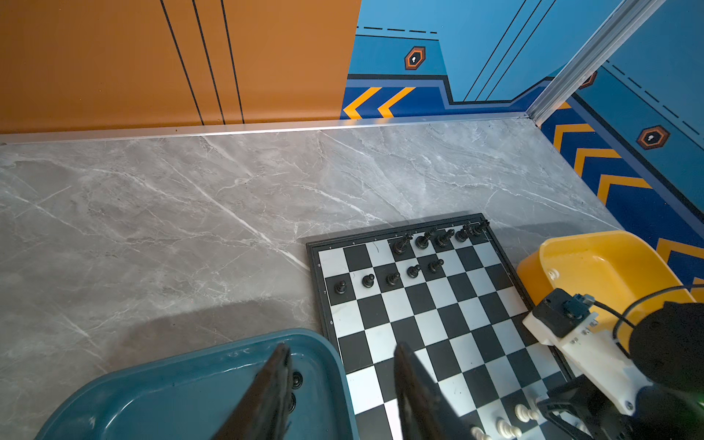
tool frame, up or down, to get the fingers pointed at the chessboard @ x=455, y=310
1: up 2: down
2

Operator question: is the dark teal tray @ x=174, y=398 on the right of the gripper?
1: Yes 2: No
2

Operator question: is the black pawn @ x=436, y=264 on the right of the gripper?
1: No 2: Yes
2

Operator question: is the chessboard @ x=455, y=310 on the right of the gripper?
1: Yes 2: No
1

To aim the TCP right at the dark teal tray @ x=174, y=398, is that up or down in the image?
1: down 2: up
1

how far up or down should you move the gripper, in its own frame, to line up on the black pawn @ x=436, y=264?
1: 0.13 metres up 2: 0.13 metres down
2

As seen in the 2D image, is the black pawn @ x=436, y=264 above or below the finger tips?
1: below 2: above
2

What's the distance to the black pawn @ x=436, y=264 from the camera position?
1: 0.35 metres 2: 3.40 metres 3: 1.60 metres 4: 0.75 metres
1

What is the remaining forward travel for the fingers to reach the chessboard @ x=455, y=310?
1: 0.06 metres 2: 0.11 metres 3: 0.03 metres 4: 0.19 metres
4

